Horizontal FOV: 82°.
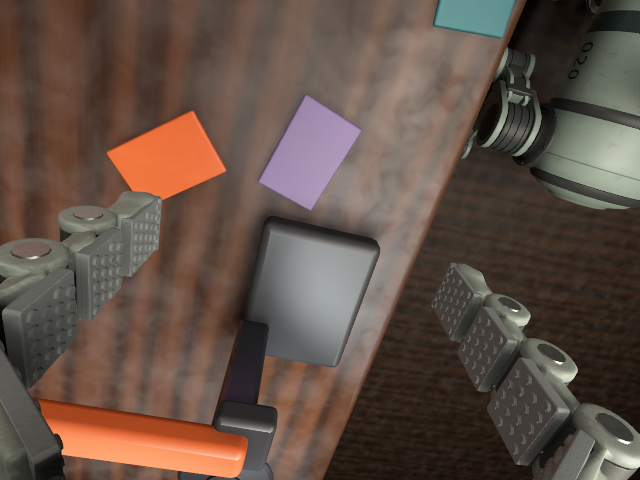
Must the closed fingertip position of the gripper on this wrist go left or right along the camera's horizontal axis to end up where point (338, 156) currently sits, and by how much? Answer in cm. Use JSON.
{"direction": "right", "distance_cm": 2.4}

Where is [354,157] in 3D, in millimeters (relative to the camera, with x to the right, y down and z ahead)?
(35, -84, 372)

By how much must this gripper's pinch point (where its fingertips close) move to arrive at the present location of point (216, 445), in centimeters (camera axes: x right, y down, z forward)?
(-7.4, 15.2, 13.2)

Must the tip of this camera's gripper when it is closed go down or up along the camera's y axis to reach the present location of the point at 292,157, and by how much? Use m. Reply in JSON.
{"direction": "up", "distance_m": 0.088}

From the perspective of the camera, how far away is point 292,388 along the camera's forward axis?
0.51 meters

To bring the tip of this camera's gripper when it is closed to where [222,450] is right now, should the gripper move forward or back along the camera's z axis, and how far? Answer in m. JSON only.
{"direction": "forward", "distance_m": 0.131}

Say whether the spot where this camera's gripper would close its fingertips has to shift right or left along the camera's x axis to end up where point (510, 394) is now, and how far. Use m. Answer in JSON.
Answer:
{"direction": "right", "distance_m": 0.059}

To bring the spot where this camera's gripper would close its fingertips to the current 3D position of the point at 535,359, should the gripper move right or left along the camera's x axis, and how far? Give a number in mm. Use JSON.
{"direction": "right", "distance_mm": 66}

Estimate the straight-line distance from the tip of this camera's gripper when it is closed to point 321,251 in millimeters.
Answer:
236

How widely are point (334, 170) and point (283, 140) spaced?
59 millimetres

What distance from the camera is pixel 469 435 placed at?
1750 millimetres

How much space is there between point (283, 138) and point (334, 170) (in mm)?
60

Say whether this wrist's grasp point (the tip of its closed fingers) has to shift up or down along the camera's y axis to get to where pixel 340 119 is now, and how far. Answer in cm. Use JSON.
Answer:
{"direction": "up", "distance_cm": 12.1}

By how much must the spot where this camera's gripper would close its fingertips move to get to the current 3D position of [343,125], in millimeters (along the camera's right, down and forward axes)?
(28, -117, 204)

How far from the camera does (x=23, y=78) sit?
334 millimetres

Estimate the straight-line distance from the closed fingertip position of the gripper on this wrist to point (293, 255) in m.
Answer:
0.24

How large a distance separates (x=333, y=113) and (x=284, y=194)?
9.5 centimetres

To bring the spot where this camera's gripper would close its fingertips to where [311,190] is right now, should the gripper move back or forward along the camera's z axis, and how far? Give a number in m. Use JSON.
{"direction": "forward", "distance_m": 0.232}

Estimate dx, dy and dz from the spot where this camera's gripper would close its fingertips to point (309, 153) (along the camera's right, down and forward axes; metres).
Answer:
(-0.005, -0.092, 0.215)

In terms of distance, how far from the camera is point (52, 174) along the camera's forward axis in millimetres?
374
